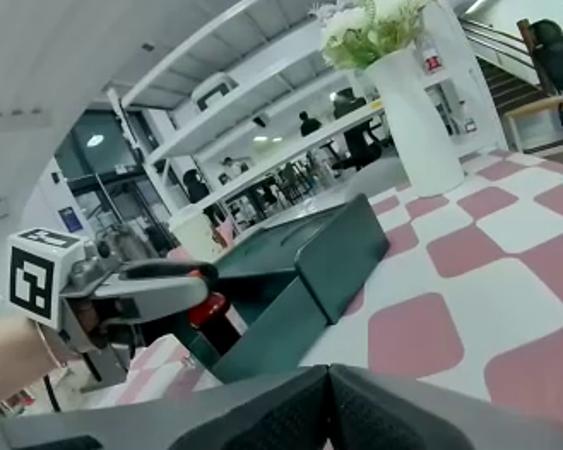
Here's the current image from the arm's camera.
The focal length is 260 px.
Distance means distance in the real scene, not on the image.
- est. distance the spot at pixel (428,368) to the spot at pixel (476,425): 4.4 inches
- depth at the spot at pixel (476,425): 1.6 inches
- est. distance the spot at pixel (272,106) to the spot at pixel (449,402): 81.1 inches
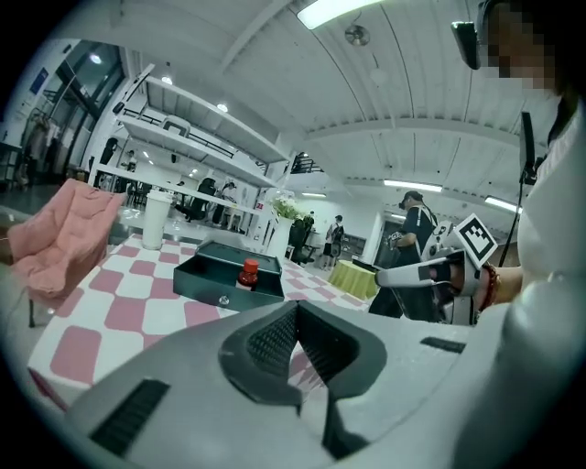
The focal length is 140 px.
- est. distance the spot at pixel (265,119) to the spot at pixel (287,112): 17.4 inches
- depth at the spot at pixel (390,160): 93.4 inches
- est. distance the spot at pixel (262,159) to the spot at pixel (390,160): 101.5 inches
